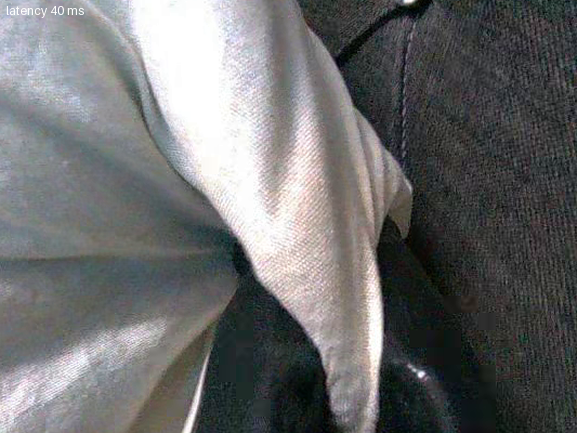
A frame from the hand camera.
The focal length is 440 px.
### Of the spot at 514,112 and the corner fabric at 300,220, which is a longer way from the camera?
The spot at 514,112

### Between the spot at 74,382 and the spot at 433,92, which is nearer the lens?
The spot at 74,382

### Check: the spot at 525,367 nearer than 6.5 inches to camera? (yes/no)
Yes

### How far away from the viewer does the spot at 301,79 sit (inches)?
2.4 inches

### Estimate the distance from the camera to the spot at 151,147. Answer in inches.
2.7 inches

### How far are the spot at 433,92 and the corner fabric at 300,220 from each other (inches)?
2.3 inches

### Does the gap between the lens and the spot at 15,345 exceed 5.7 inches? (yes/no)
No

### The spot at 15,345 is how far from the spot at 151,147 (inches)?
1.5 inches

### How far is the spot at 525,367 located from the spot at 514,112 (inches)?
2.1 inches

